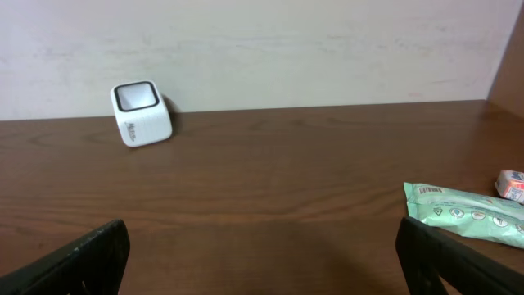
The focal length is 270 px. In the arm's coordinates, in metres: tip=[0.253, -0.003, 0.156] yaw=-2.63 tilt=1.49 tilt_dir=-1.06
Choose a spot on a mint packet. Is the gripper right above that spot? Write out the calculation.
Mint packet: pixel (479, 216)
Where the gripper would land: below the image
Gap right in the image ~ 0.230 m
Gap up in the image ~ 0.148 m
Image right, in the arm's axes = (cos(yaw), sin(yaw)) = (cos(-2.63), sin(-2.63)) = (-0.872, -0.490)
Image up, in the arm's axes = (-sin(yaw), cos(yaw)) = (0.490, -0.872)
Move = gap right * image right + gap up * image up = 0.230 * (-0.872, -0.490) + 0.148 * (0.490, -0.872) = (-0.128, -0.242) m
New position = tip + move = (0.253, -0.003) + (-0.128, -0.242) = (0.125, -0.245) m
Length of the move = sqrt((-0.128)**2 + (-0.242)**2) = 0.274 m
Lined up (within 0.02 m)? 0.274 >= 0.02, so no
